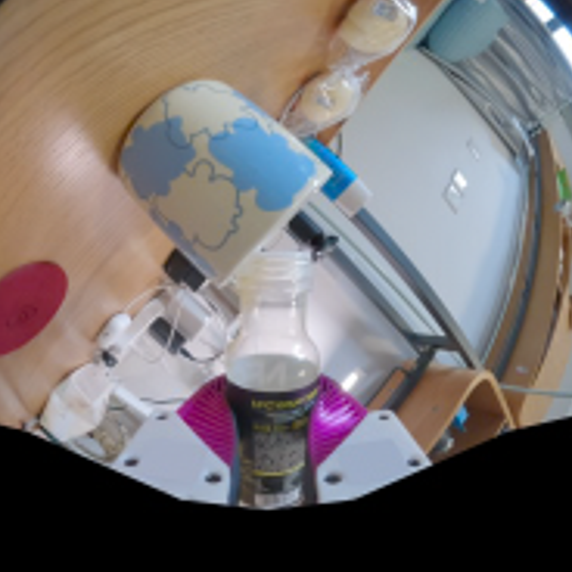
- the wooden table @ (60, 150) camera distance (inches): 2.6
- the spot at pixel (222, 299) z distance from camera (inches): 16.4
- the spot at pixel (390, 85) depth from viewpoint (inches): 29.0
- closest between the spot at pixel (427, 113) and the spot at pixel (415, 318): spot at pixel (415, 318)
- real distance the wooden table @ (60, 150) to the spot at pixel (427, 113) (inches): 44.4
